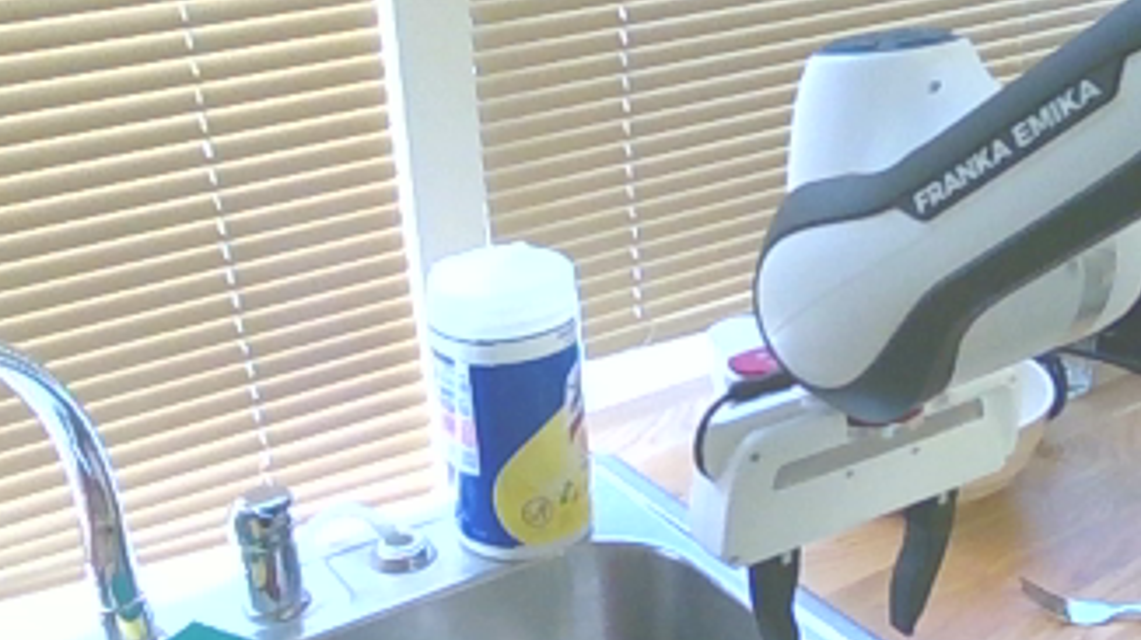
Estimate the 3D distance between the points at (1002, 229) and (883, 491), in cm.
28.0
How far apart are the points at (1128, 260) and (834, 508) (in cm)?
20.8
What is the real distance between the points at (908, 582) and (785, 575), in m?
0.104
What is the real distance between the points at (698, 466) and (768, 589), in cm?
9.8
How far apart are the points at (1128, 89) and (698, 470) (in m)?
0.319
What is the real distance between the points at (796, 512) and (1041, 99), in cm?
30.2
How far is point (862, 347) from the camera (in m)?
0.527
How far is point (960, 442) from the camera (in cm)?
74.5
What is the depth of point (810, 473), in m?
0.699
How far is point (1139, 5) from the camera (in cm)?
42.6
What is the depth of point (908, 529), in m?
0.779
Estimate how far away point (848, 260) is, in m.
0.522
